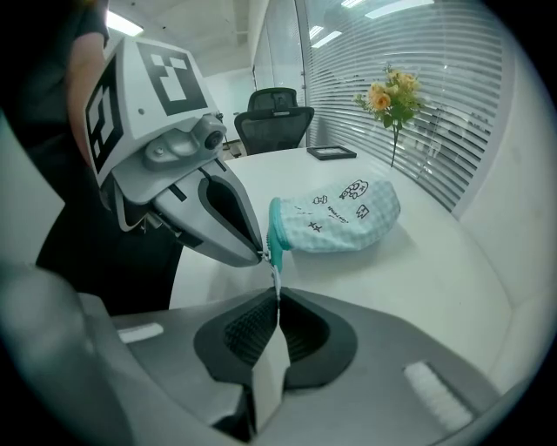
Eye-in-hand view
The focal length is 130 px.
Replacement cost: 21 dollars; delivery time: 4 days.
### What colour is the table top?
The table top is white.

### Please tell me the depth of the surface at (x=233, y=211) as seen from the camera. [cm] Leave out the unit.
13.7

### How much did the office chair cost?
The photo can't show what the chair cost, so I can't tell.

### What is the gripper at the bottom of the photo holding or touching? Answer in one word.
Drawstring

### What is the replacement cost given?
21 dollars

